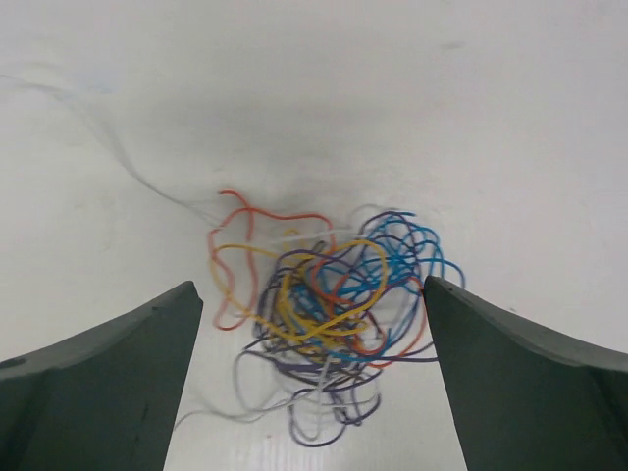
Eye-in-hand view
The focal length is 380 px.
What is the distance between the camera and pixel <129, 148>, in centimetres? 22.9 cm.
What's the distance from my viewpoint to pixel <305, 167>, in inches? 9.3 in.
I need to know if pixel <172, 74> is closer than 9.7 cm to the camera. No.
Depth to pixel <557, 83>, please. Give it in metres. 0.240 m.
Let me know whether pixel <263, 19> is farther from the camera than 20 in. No.
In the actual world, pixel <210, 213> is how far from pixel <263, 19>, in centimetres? 12.0 cm.
